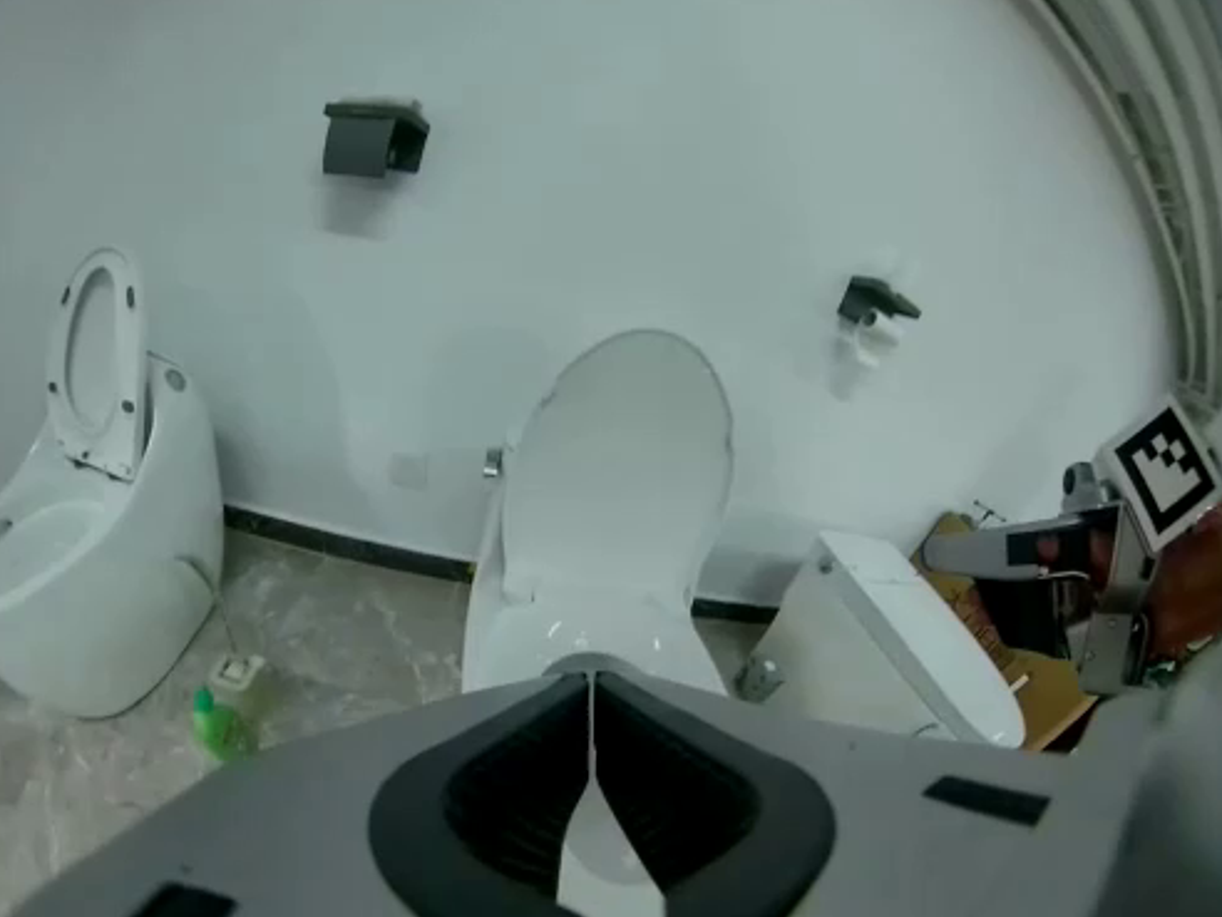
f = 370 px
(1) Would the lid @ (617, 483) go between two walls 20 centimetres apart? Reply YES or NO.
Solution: NO
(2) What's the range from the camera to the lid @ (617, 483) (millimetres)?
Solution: Approx. 562 millimetres
